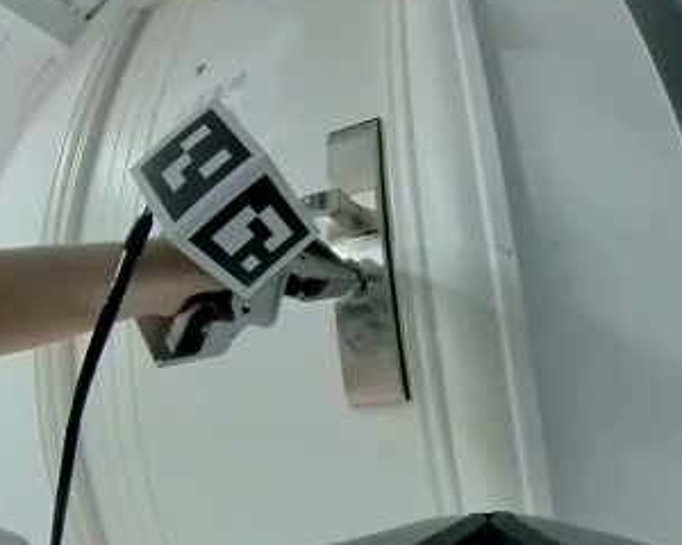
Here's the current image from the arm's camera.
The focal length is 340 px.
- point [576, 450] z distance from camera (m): 0.203
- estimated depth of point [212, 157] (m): 0.184
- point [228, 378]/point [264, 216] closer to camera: point [264, 216]
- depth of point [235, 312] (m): 0.226
